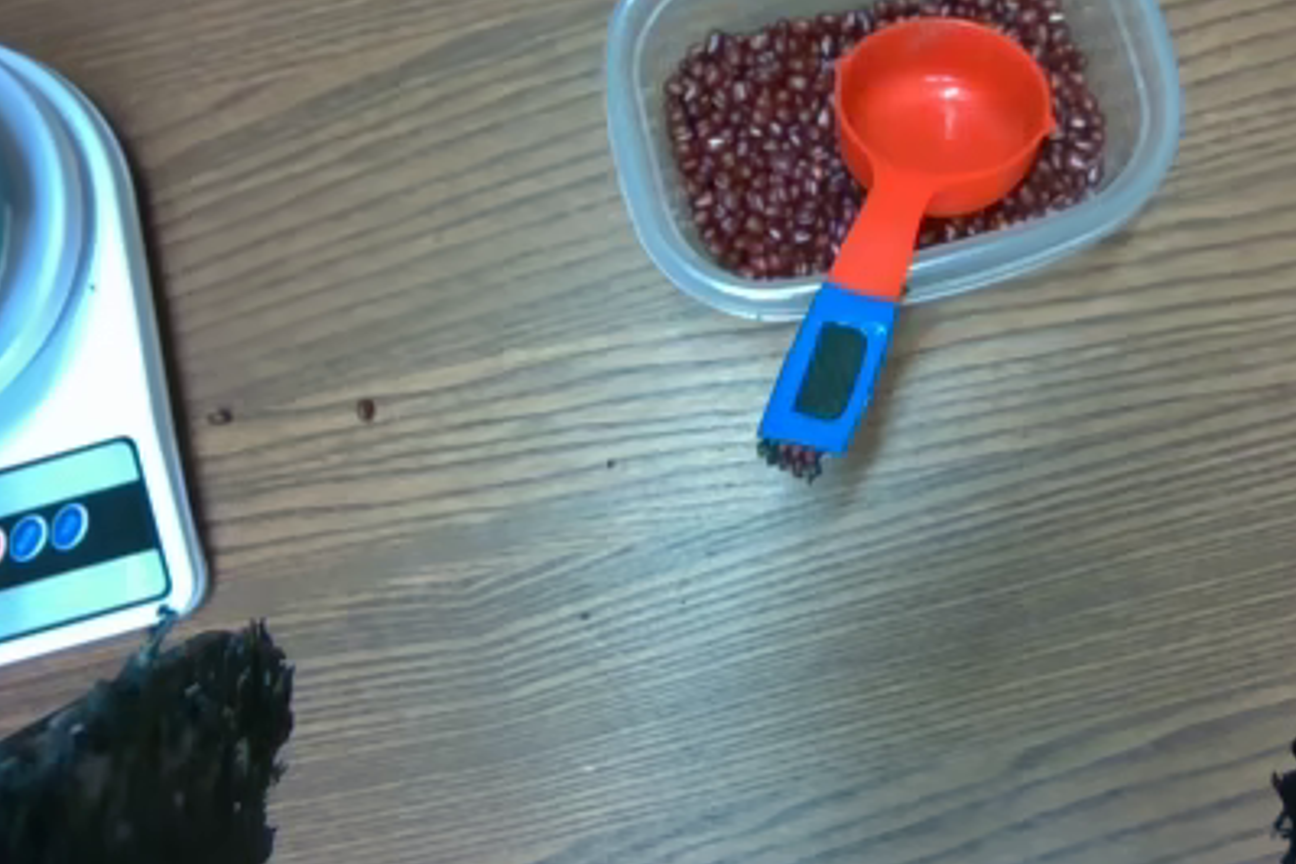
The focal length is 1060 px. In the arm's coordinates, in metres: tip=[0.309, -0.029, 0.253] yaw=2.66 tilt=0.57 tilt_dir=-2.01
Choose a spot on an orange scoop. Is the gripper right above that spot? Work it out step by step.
Orange scoop: at (940, 82)
Spot straight below the gripper: (829, 518)
Error right in the image ≈ 0.035 m
Error up in the image ≈ 0.140 m
Image right, in the arm's axes = (cos(yaw), sin(yaw)) = (cos(2.66), sin(2.66)) = (-0.886, 0.463)
Image up, in the arm's axes = (-sin(yaw), cos(yaw)) = (-0.463, -0.886)
Move = error right × image right + error up × image up = 0.035 × (-0.886, 0.463) + 0.140 × (-0.463, -0.886) = (-0.096, -0.108) m
Target = tip + move = (0.309, -0.029) + (-0.096, -0.108) = (0.213, -0.137) m
Length of the move = √((-0.096)² + (-0.108)²) = 0.144 m
Lined up (within 0.02 m)? 0.144 ≥ 0.02, so no
